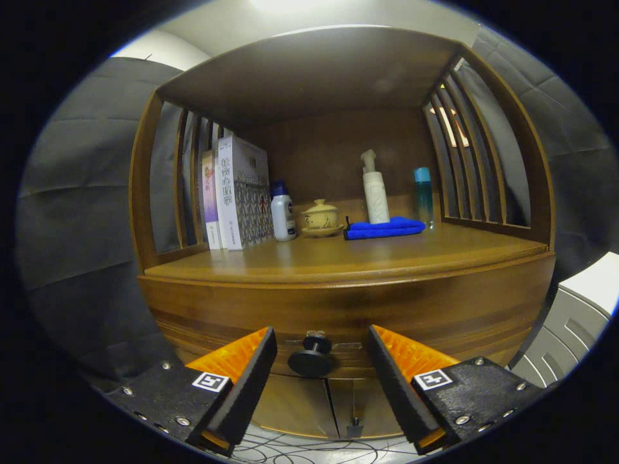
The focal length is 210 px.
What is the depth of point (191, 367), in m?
0.08
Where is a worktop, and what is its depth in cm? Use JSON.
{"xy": [353, 261], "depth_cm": 21.6}
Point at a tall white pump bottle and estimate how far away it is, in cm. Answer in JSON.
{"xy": [375, 190], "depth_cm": 43.0}
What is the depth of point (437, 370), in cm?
6.6
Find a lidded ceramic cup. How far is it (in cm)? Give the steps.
Location: (320, 217)
Endpoints: (303, 213), (336, 213)
Apparent size = 336 - 303 = 33 px
Actual size ≈ 6.7 cm
Depth = focal length × actual size / apparent size = 210 × 6.7 / 33 = 42.6 cm
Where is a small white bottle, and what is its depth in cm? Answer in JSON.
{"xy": [283, 212], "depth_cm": 41.2}
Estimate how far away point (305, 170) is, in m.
0.53
